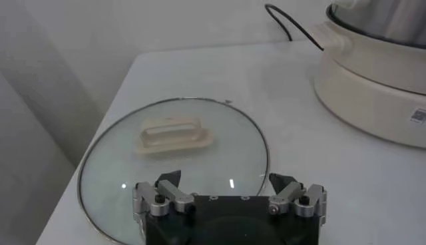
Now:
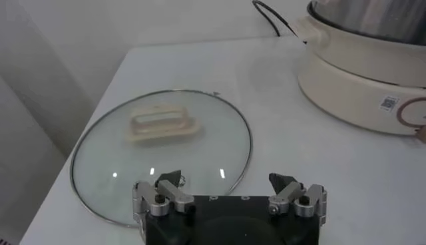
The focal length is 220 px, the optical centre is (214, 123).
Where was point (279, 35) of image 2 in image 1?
[291, 40]
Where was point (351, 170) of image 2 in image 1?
[378, 188]
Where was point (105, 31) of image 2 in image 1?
[114, 37]
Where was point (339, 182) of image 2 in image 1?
[366, 201]
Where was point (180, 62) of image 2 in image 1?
[190, 68]
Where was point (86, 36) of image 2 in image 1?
[95, 42]
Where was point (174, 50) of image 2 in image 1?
[183, 56]
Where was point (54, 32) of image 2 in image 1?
[64, 38]
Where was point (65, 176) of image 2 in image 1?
[73, 190]
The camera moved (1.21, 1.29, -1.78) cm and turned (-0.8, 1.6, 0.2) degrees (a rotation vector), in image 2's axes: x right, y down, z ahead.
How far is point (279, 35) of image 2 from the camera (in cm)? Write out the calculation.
Same point in image 1: (291, 40)
Lens distortion: small
With the camera's turn undone = (291, 40) rotated by (0.8, -1.6, -0.2) degrees = (284, 37)
Disparity in x = 284 - 279 = 5 px, too small to triangulate
Depth by eye ≈ 66.7 cm
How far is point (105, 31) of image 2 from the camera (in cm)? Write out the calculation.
Same point in image 1: (114, 37)
Lens distortion: small
With the camera's turn undone = (114, 37) rotated by (0.8, -1.6, -0.2) degrees = (106, 33)
Disparity in y = 33 - 31 = 2 px, too small to triangulate
Depth by eye ≈ 60.6 cm
